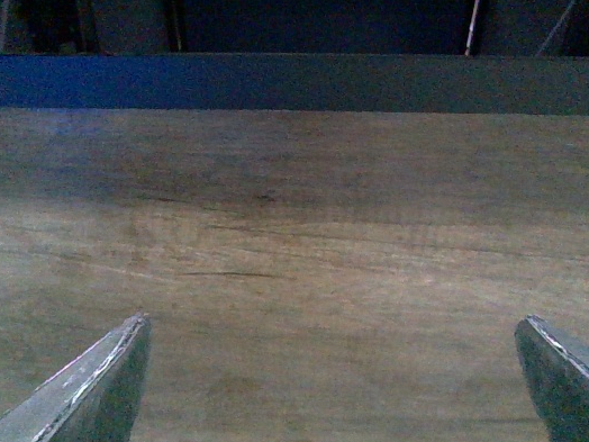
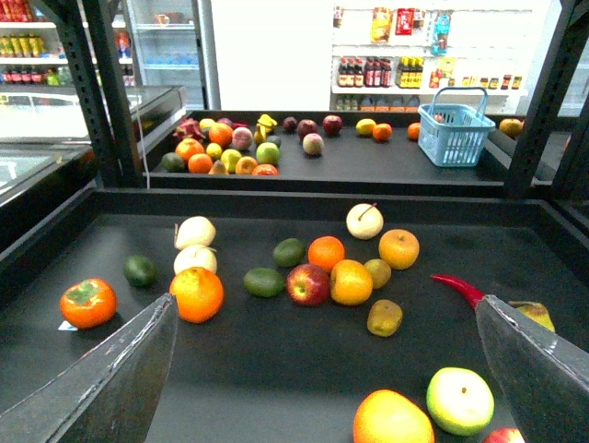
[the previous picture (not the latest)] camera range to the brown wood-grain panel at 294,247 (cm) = 27
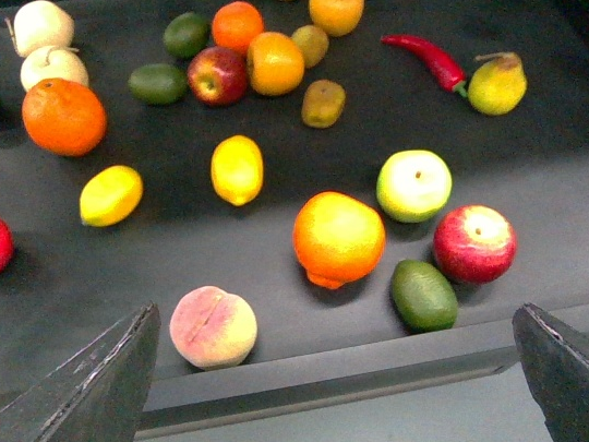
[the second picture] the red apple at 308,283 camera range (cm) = 68
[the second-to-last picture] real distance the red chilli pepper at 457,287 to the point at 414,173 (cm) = 64
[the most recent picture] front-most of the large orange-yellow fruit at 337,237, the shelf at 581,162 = large orange-yellow fruit
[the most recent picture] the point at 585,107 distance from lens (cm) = 61
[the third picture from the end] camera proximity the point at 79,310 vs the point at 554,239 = point at 554,239
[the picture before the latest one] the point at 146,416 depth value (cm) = 8
